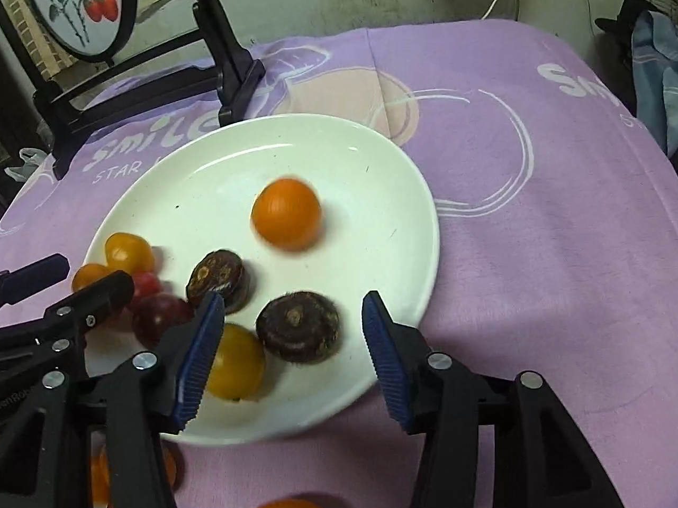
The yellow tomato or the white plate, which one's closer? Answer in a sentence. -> The yellow tomato is closest.
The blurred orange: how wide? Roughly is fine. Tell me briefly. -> Probably around 44 millimeters.
